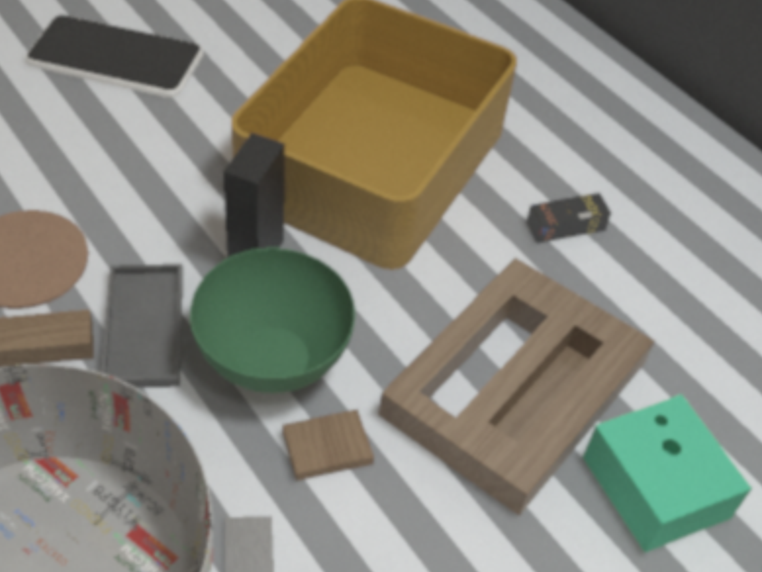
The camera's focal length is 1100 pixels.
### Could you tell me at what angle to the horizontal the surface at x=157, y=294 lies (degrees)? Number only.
0

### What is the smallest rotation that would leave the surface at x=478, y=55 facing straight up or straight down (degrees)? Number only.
90

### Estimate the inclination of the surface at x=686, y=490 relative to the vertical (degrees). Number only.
90

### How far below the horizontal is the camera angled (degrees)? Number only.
50

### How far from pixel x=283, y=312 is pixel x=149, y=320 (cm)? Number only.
10.4

